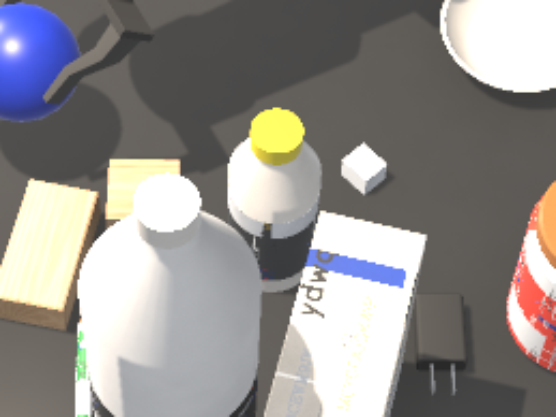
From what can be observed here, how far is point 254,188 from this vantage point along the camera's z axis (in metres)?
1.068

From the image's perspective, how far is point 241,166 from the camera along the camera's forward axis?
1072 millimetres

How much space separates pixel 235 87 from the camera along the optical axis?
48.67 inches

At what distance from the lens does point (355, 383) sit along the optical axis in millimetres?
952

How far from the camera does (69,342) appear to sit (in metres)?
1.137

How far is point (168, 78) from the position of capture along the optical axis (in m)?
1.238

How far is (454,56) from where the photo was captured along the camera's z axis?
1.224 m

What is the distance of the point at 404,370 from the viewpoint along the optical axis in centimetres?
113.4

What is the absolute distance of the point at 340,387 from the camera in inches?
37.40
